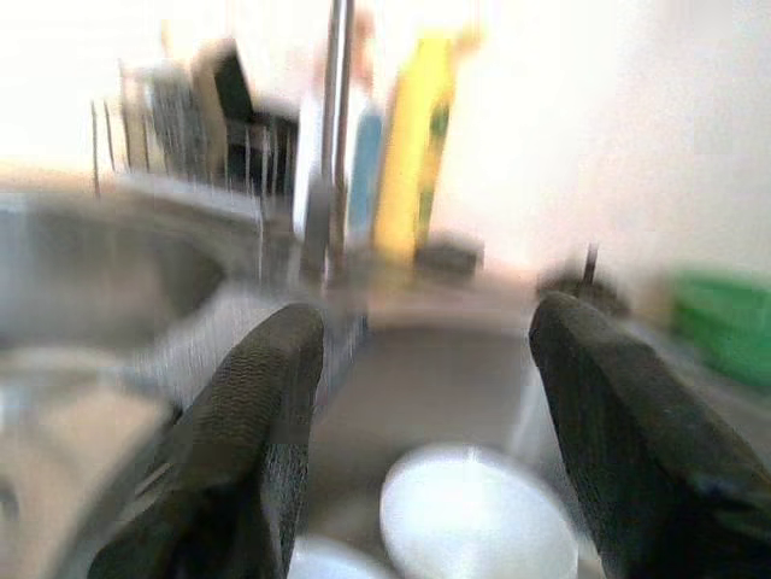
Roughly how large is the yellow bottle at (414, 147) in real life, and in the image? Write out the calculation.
Physical size: about 18.7 cm
Opposite edges: (390, 257), (440, 34)
Size in the image = sqrt((440 - 390)^2 + (257 - 34)^2) = 229 px
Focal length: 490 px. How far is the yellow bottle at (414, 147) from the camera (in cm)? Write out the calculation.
Depth = focal length * physical size / size in the image = 490 * 18.7 / 229 = 40.0 cm
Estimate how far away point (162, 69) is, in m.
0.446
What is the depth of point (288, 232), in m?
0.423
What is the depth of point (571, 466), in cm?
7.9
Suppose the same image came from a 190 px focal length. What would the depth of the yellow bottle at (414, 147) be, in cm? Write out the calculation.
Depth = focal length * physical size / size in the image = 190 * 18.7 / 229 = 15.5 cm
